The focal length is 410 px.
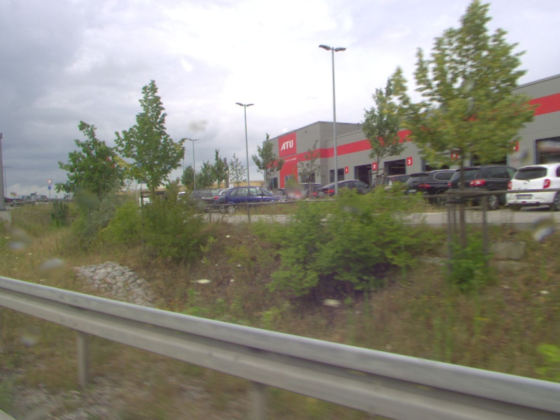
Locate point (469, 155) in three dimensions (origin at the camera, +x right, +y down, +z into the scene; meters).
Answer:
(3.68, -1.02, 7.81)

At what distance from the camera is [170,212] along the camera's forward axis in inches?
507

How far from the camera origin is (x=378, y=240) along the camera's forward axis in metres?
9.09

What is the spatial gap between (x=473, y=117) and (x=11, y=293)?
790 centimetres

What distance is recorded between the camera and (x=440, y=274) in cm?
849

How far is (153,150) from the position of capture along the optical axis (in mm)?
13449

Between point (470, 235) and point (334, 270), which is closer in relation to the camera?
point (470, 235)

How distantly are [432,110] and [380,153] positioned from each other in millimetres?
9953

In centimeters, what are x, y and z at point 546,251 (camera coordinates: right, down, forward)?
(540, 82, 809)

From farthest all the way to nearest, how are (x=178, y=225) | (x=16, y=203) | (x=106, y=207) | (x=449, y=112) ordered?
1. (x=16, y=203)
2. (x=106, y=207)
3. (x=178, y=225)
4. (x=449, y=112)

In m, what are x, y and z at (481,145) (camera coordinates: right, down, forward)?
(3.47, -1.06, 6.94)

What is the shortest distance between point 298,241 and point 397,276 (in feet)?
7.62

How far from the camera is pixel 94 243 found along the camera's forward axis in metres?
16.7

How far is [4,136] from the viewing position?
1499 inches

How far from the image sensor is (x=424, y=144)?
339 inches

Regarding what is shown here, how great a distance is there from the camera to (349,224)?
856cm

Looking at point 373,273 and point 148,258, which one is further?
point 148,258

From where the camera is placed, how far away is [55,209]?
161 feet

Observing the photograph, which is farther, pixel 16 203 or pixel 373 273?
pixel 16 203

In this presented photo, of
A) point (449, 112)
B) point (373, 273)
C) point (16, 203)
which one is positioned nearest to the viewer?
point (449, 112)

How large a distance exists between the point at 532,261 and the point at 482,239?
1160mm

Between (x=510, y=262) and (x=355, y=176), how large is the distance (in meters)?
35.4

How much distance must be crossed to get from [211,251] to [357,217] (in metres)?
5.90
